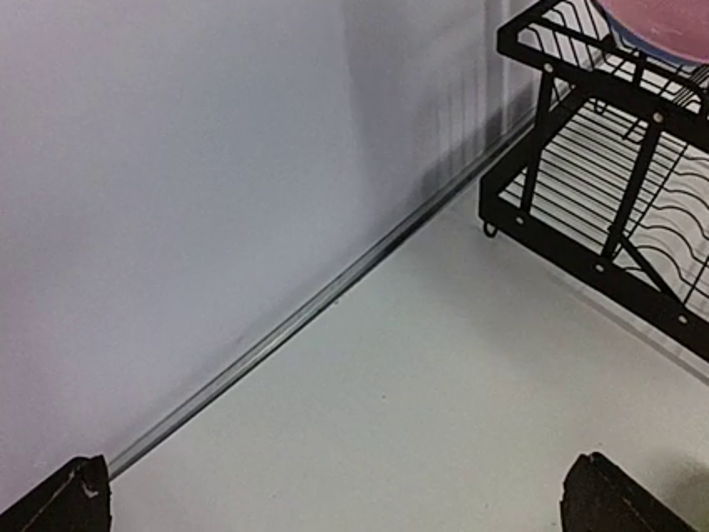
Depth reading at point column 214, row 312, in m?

0.52

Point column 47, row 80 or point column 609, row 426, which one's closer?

point column 47, row 80

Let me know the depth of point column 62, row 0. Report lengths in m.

0.27

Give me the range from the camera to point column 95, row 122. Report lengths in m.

0.33

